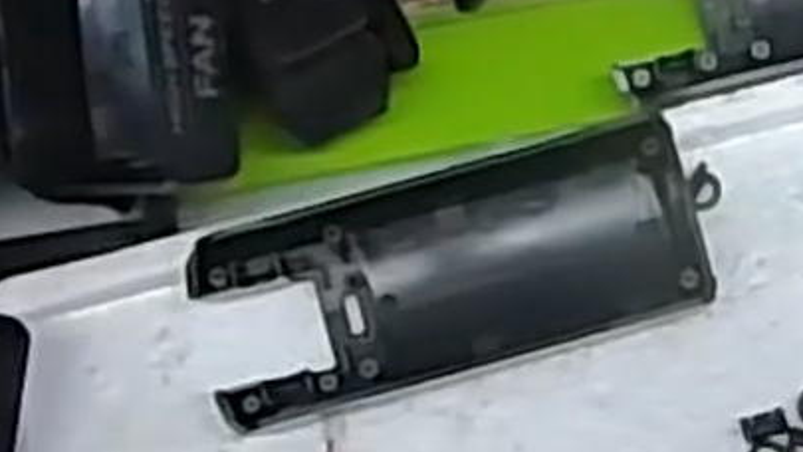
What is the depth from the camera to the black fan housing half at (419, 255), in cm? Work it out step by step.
Edge pixels: (189, 295), (678, 159)
Real size across the line of sight ≈ 11.3 cm
Size in pixels = sqrt((678 - 189)^2 + (295 - 159)^2) = 508 px
Focal length ≈ 1540 px
Depth = focal length * real size / size in pixels = 1540 * 11.3 / 508 = 34.3 cm
